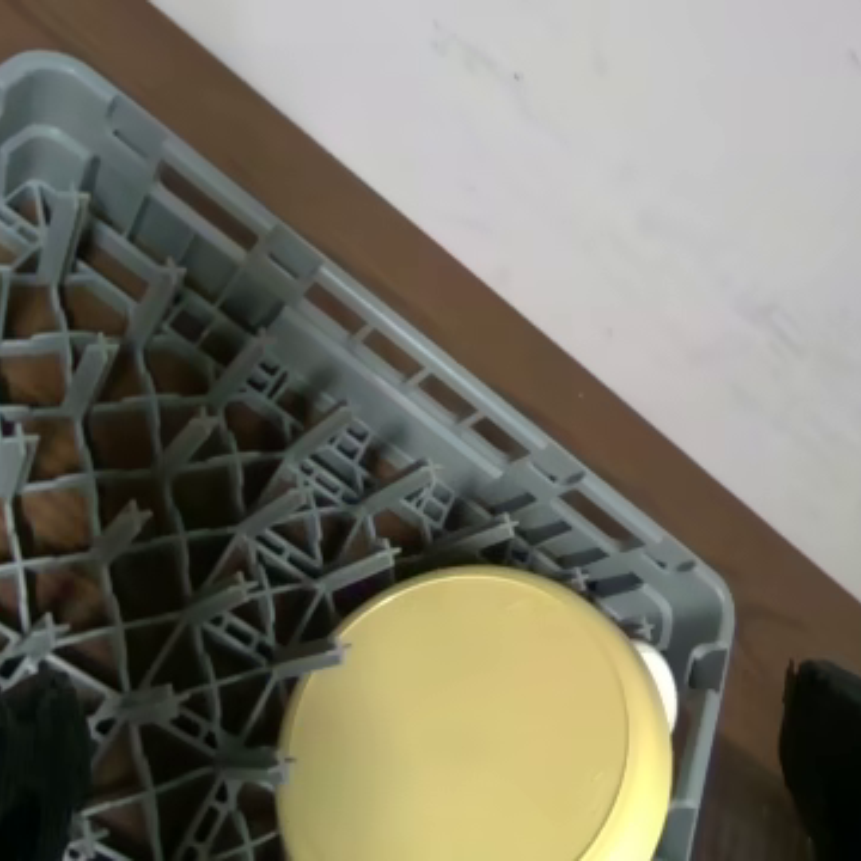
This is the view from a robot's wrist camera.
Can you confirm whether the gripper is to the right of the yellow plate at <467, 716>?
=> No
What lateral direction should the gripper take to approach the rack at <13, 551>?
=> left
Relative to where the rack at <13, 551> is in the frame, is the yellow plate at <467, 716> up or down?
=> down
